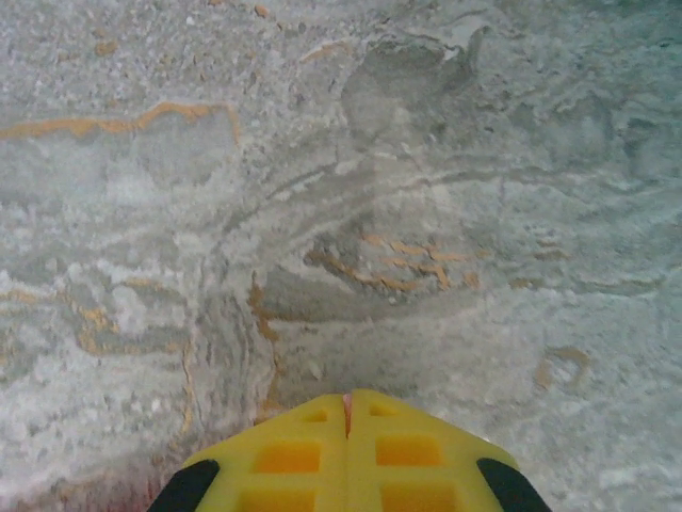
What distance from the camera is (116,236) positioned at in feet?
0.298

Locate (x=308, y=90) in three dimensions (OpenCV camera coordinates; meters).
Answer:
(-0.007, -0.036, 0.090)

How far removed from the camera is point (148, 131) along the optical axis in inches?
3.48

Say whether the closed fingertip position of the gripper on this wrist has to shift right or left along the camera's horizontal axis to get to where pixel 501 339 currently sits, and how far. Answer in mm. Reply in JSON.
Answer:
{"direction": "right", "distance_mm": 38}

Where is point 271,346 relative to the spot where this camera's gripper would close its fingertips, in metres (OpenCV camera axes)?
(-0.018, -0.015, 0.004)

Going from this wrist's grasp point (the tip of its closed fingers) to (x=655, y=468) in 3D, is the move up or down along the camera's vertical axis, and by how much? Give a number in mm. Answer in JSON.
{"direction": "down", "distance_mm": 21}

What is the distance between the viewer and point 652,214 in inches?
3.94

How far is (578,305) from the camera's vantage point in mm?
102

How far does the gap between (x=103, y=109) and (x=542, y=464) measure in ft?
0.442

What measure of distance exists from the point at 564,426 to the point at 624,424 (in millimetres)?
17

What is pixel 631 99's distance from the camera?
0.096 meters

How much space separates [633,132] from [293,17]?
0.082m

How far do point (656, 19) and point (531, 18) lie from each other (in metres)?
0.029

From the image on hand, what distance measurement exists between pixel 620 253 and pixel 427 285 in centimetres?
4.9

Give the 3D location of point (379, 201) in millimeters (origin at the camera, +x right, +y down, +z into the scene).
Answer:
(8, -13, 94)

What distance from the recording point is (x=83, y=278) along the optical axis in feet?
0.300

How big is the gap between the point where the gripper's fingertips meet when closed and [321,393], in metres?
0.009

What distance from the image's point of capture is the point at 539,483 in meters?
0.108

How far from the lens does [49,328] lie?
0.092 metres

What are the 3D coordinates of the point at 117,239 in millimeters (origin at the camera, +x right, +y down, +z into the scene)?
(-49, -4, 91)

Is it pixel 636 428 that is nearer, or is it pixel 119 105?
pixel 119 105

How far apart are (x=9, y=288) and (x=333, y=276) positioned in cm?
7.1

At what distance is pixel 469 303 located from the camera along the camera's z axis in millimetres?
99
